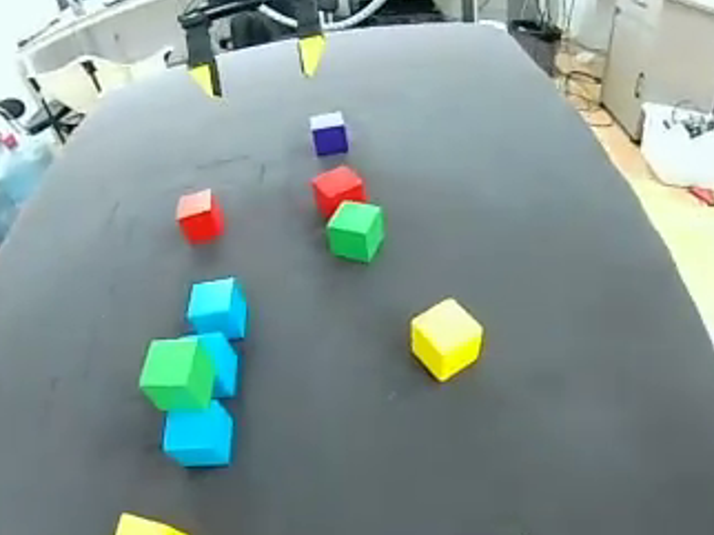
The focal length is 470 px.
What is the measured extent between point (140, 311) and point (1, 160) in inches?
78.03

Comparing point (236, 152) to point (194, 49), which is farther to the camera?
point (236, 152)

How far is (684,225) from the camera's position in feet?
4.588

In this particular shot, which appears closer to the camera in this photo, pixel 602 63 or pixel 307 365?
pixel 307 365

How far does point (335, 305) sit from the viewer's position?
318 millimetres

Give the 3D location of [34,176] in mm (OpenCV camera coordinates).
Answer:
(-1375, -490, 1678)

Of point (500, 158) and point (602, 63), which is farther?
point (602, 63)

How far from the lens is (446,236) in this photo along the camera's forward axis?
1.160ft

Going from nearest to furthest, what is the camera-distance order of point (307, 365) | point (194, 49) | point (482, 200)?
point (307, 365) < point (482, 200) < point (194, 49)

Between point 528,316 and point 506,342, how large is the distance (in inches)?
1.11

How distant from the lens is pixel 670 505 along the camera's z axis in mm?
197

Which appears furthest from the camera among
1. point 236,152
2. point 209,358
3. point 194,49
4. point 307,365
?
point 236,152

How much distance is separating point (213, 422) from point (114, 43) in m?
3.526

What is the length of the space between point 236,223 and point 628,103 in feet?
6.538

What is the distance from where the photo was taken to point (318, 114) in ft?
1.670

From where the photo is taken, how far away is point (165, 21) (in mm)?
2724

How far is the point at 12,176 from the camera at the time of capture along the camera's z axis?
1618 mm

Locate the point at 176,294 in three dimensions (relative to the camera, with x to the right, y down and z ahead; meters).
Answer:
(-0.140, 0.016, 0.346)

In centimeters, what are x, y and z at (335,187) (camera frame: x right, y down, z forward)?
(-1.6, -6.3, 36.1)

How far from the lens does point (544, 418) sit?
0.806 ft

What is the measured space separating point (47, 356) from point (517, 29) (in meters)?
2.411

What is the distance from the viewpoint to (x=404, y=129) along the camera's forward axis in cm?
46.6

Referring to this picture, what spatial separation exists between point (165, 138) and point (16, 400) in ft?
1.173
